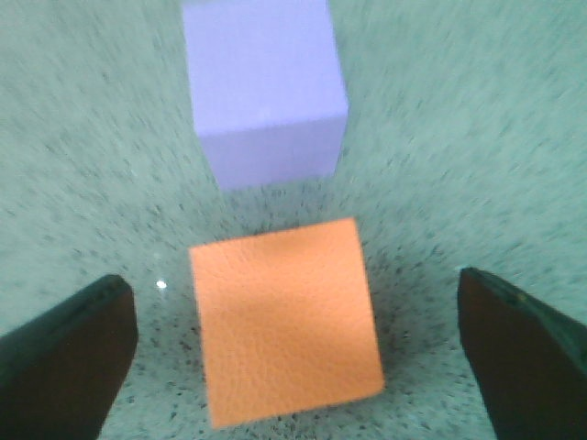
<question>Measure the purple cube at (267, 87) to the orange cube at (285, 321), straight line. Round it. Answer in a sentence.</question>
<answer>The direct distance between the purple cube at (267, 87) and the orange cube at (285, 321) works out to 9cm.</answer>
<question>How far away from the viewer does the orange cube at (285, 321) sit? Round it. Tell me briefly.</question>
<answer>The orange cube at (285, 321) is at a depth of 15cm.</answer>
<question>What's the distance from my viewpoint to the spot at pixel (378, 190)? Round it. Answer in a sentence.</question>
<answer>From the viewpoint of this photo, the spot at pixel (378, 190) is 23cm away.</answer>
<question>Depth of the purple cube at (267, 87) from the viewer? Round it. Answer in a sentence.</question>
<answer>In camera coordinates, the purple cube at (267, 87) has a depth of 18cm.</answer>
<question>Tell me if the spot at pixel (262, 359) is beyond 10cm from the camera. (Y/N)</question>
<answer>Y</answer>
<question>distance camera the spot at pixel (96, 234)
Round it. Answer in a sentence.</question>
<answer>Relative to the camera, the spot at pixel (96, 234) sits at a depth of 23cm.</answer>
